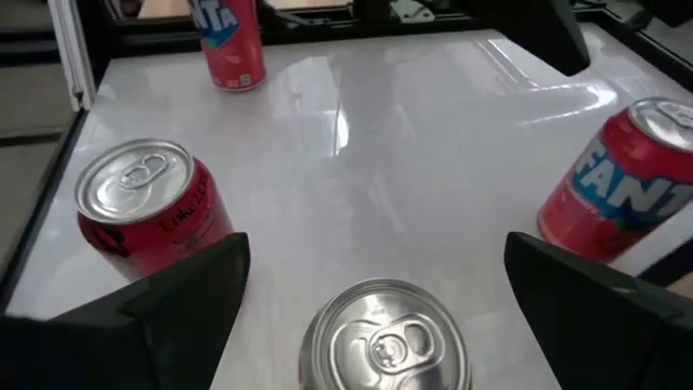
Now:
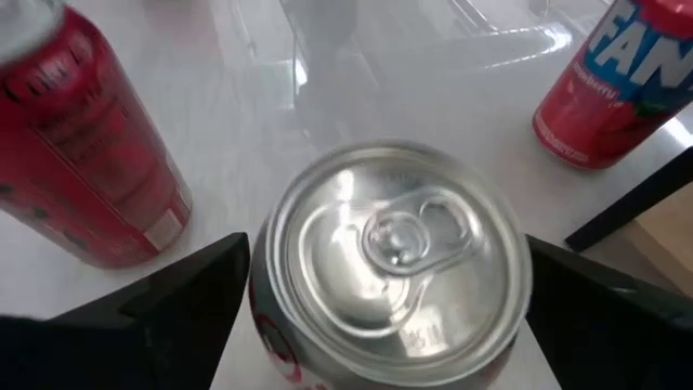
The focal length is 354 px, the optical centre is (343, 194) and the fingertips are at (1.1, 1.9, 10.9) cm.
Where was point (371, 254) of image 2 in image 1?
[373, 358]
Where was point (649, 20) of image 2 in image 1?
[615, 160]
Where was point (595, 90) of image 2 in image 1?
[582, 205]
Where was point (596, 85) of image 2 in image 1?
[582, 201]
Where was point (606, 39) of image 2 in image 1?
[588, 167]
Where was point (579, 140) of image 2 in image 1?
[574, 242]
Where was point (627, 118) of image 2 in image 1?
[612, 230]
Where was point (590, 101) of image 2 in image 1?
[579, 212]
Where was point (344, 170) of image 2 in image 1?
[362, 296]
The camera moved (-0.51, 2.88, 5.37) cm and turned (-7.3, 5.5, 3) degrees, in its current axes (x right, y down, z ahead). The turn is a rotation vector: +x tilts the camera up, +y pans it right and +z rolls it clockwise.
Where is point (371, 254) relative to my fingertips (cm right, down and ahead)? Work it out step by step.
Match in image 1: (373, 358)
Lens distortion: small
With the camera's turn undone = (373, 358) rotated by (7.3, -5.5, -3) degrees = (345, 305)
Parallax in y = 305 − 254 = 51 px
Pixels from centre = 305 − 194 = 111 px
Depth = (focal length × move down − pixels from centre × move ahead) / parallax = (354 × 2.88 − 111 × 5.37) / 51 = (1019.52 − 596.07) / 51 = 423.45 / 51 = 8.3 cm
Right of the camera = (x − centre x) × depth / focal length = (371 − 343) × 8.3 / 354 = 0.7 cm
Down from the camera = (y − centre y) × depth / focal length = (254 − 194) × 8.3 / 354 = 1.4 cm
From the fingertips = (right, down, depth) − fingertips = (0.7, 1.4, 8.3) − (1.1, 1.9, 10.9) = (-0.4, -0.5, -2.6) cm
Is that point where the fingertips would close? maybe
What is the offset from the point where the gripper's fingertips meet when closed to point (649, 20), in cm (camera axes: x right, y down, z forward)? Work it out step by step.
Match in image 1: (615, 160)
Lens distortion: small
With the camera's turn undone = (615, 160) rotated by (7.3, -5.5, -3) degrees = (567, 105)
Parallax in y = 105 − 20 = 85 px
Pixels from centre = 105 − 194 = -89 px
Depth = (focal length × move down − pixels from centre × move ahead) / parallax = (354 × 2.88 − (-89) × 5.37) / 85 = (1019.52 − (-477.93)) / 85 = 1497.45 / 85 = 17.6 cm
Right of the camera ≈ 15.4 cm
Down from the camera ≈ -8.8 cm
From the fingertips = (right, down, depth) − fingertips = (15.4, -8.8, 17.6) − (1.1, 1.9, 10.9) = (14.3, -10.7, 6.7) cm
Is that point where the fingertips would close? no
